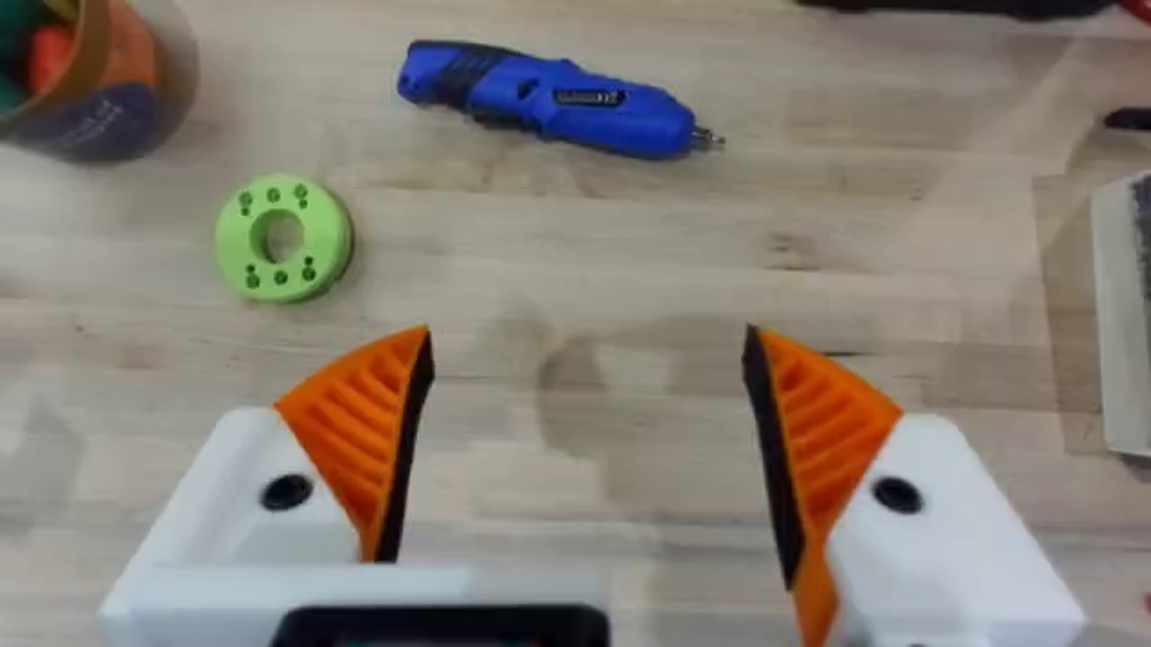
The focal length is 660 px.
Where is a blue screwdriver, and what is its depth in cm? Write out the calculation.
Location: (526, 92)
Edges: (402, 66), (710, 131)
Apparent size = √((710 − 402)² + (131 − 66)²) = 315 px
Real size ≈ 22.0 cm
Depth = focal length × real size / apparent size = 660 × 22.0 / 315 = 46.1 cm
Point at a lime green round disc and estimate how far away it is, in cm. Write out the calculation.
Location: (290, 279)
Edges: (216, 238), (351, 238)
Apparent size = 351 − 216 = 135 px
Real size ≈ 9.1 cm
Depth = focal length × real size / apparent size = 660 × 9.1 / 135 = 44.5 cm
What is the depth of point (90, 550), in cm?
45.7
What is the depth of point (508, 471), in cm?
46.1
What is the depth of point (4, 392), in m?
0.464
